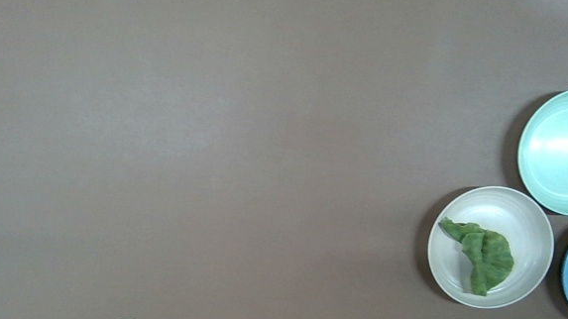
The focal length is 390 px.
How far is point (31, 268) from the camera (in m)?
0.655
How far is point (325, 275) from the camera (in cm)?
64.3
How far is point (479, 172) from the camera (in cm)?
62.0
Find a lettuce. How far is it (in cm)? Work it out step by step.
Pixel: (483, 256)
Edges: (466, 256), (504, 237)
Apparent size = sqrt((504 - 466)^2 + (256 - 237)^2) = 42 px
True size: about 6.6 cm
Distance from the camera = focal length * true size / apparent size = 390 * 6.6 / 42 = 61.3 cm
